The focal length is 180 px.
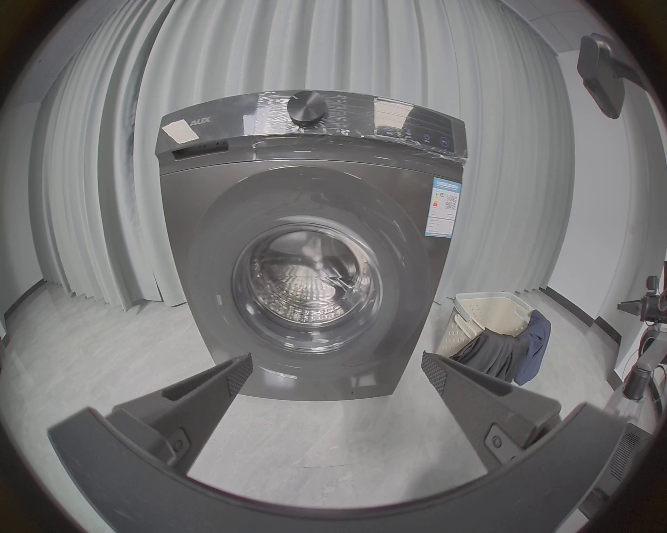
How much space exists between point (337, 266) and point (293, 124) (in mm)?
260

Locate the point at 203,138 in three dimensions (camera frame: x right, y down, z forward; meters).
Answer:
(-0.212, -0.208, 0.217)

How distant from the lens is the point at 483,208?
34.91 inches

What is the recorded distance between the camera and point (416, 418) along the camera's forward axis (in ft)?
1.573

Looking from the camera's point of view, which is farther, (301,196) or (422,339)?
(422,339)

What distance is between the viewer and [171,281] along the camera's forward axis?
878 mm

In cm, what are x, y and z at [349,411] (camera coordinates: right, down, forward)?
(5.6, 50.3, 52.2)

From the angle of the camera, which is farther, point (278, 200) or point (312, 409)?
point (312, 409)

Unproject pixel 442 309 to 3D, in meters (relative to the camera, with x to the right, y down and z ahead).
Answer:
(0.740, 0.291, 1.092)

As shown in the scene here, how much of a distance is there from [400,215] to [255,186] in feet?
0.736

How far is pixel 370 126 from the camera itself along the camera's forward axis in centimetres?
23.5

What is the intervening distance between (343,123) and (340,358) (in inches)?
18.51

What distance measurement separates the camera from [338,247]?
324 mm

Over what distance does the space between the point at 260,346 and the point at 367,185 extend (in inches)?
15.98

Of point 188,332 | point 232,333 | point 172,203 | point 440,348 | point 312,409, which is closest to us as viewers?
point 172,203

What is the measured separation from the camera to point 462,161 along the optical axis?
0.837 ft

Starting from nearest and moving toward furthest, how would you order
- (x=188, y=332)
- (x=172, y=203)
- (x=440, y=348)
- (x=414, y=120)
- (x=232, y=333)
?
1. (x=414, y=120)
2. (x=172, y=203)
3. (x=232, y=333)
4. (x=440, y=348)
5. (x=188, y=332)

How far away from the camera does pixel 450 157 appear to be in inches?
9.96

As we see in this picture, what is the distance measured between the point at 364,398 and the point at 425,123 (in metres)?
0.800

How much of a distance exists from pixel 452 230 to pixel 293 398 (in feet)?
2.232

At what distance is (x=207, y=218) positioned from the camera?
253mm

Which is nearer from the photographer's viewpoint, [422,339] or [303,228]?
[303,228]

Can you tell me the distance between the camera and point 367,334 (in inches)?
14.90
